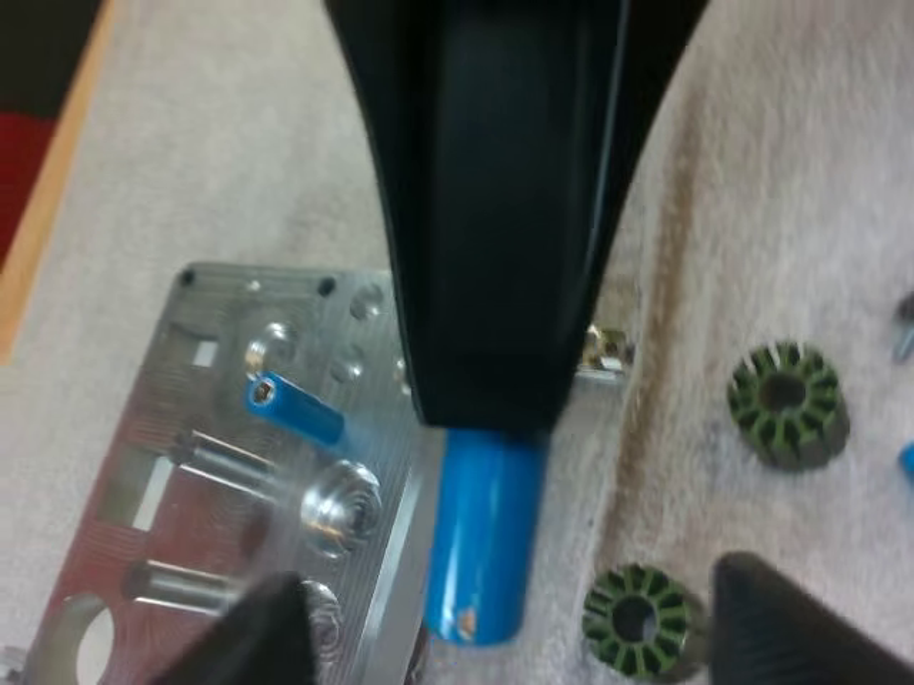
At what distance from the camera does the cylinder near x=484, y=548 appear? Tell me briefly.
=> Approximately 13.9 centimetres.
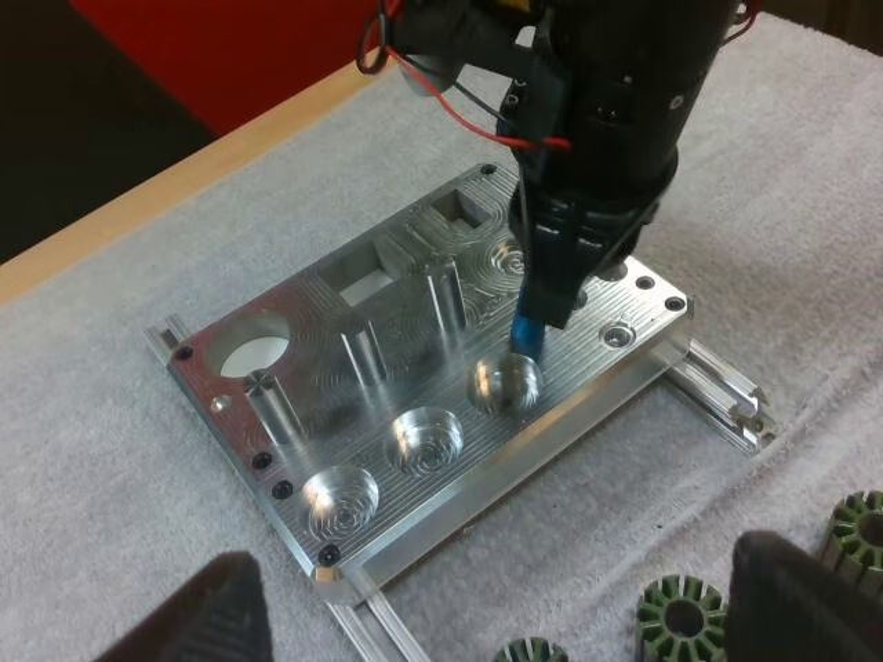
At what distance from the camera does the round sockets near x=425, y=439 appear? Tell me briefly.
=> Approximately 41.4 centimetres.
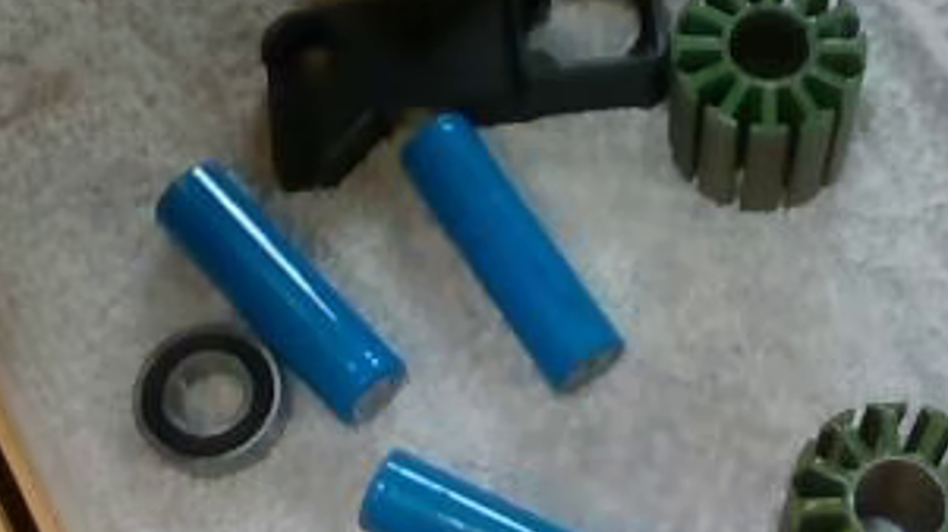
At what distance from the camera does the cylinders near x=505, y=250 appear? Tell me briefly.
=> Approximately 39.5 centimetres.
